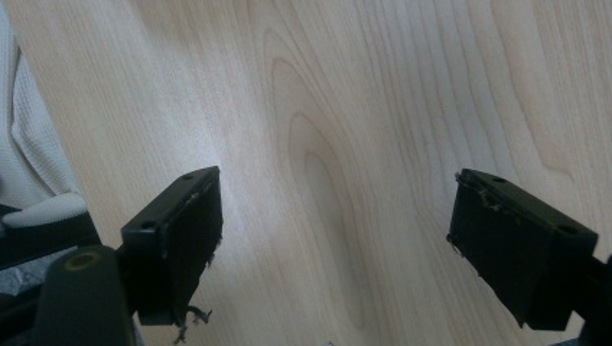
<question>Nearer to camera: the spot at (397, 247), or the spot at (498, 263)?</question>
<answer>spot at (498, 263)</answer>
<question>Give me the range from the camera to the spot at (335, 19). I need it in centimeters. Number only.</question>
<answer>15.9</answer>
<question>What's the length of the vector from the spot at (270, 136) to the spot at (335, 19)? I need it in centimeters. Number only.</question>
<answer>6.8</answer>
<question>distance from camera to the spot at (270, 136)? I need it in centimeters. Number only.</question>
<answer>16.6</answer>
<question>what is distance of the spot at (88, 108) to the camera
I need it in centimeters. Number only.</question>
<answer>16.5</answer>
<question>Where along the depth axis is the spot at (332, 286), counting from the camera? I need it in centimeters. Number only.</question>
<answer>17.4</answer>
